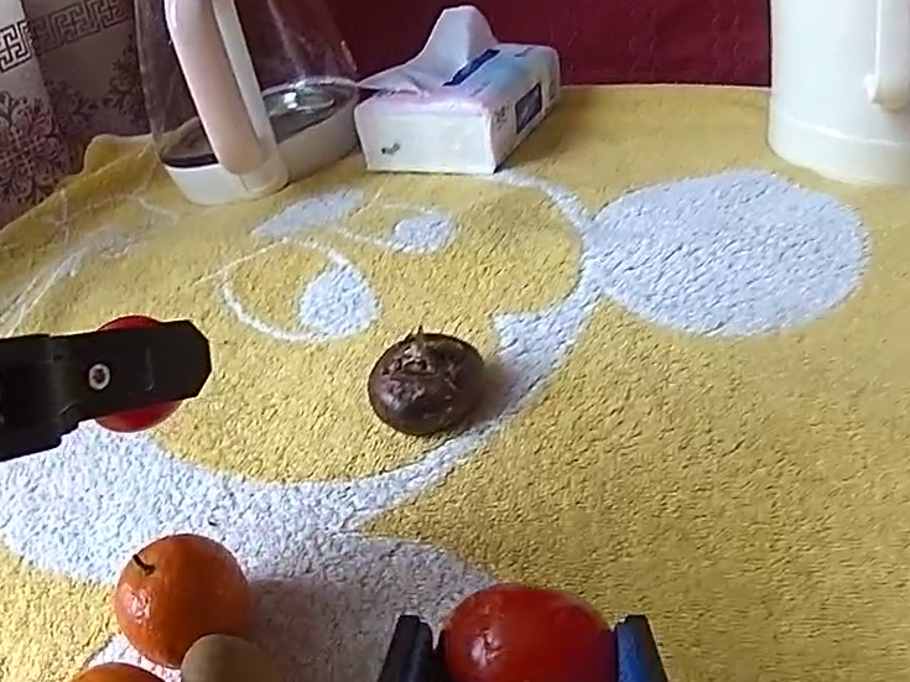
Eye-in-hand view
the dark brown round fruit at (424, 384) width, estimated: 0.04 meters
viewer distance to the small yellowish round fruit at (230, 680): 0.17 meters
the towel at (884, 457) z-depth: 0.23 meters
